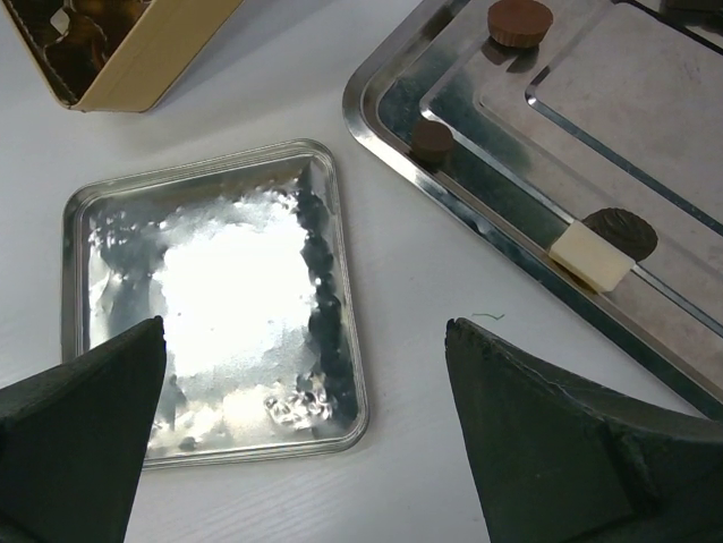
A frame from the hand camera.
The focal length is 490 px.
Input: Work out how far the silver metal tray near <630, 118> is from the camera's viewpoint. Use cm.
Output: 27.7 cm
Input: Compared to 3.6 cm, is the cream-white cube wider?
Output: No
